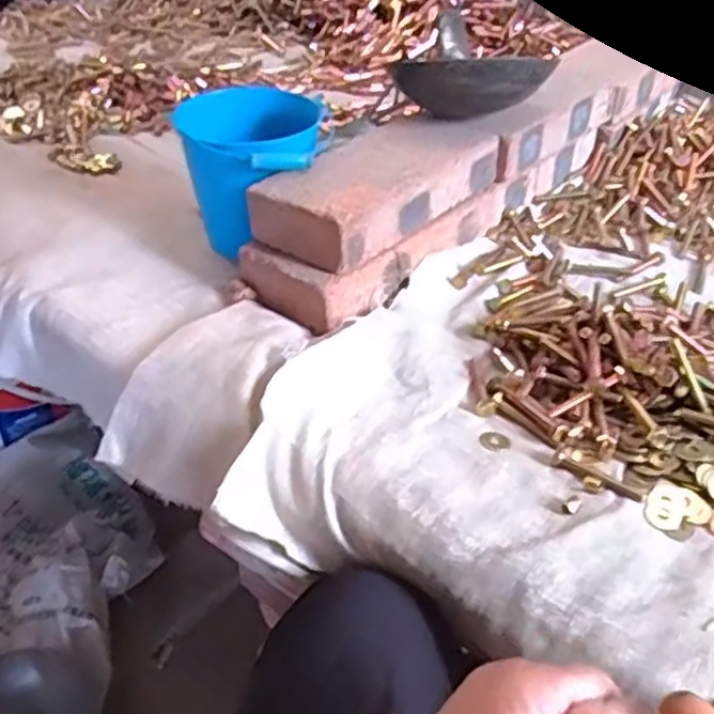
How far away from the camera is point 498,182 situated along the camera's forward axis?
73.5 cm

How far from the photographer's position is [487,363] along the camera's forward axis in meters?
0.607

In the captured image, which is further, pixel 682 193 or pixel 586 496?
pixel 682 193

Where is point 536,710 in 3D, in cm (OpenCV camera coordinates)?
(6.9, 13.7, 28.8)

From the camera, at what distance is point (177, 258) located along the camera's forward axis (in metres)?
0.720

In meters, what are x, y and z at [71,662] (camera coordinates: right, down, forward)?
(-0.331, 0.353, 0.859)

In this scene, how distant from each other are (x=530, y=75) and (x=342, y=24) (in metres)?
0.597

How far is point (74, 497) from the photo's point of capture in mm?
1124

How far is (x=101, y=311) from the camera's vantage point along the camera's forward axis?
64.9cm

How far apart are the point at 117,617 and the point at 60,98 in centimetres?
68.4

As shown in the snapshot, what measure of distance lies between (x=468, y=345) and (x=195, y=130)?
1.029ft

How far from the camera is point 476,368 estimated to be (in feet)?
1.972

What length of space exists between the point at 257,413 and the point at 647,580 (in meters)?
0.278

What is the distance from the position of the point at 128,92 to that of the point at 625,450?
784mm

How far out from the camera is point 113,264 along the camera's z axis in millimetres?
704

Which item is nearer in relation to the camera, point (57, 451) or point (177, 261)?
point (177, 261)

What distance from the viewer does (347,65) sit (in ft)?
3.638

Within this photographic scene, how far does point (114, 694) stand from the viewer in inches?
36.90

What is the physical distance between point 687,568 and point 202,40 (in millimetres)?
1118

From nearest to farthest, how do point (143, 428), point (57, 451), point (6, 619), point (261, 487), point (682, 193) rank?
point (261, 487), point (143, 428), point (682, 193), point (6, 619), point (57, 451)

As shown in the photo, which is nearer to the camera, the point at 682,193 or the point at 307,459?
the point at 307,459

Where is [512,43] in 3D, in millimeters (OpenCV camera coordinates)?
(217, -438, 1036)

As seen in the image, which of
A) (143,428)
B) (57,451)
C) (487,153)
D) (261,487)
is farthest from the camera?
(57,451)
